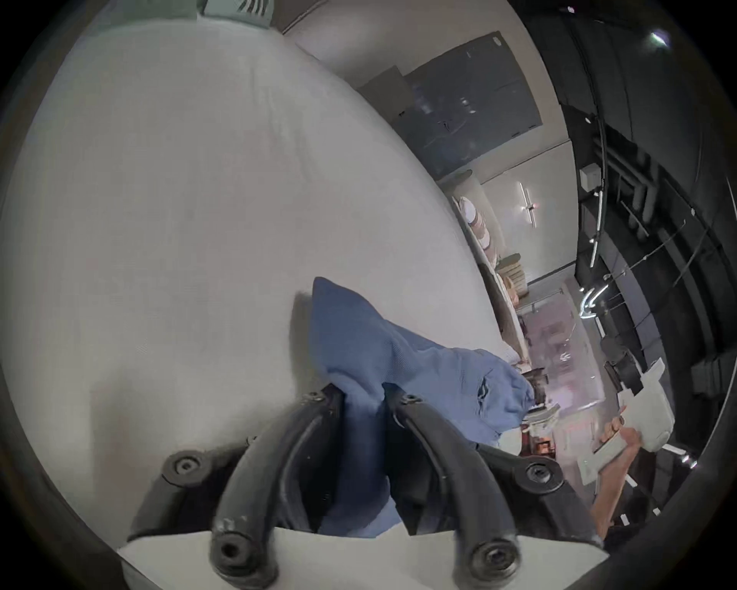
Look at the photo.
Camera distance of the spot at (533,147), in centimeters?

Roughly 207 centimeters.

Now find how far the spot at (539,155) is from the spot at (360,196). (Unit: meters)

My estimate is 3.72 meters.

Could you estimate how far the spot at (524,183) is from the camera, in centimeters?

It's roughly 258 centimeters from the lens.

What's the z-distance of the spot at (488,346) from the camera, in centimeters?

Roughly 54 centimeters.

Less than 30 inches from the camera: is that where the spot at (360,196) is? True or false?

true

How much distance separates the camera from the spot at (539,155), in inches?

84 inches, roughly.

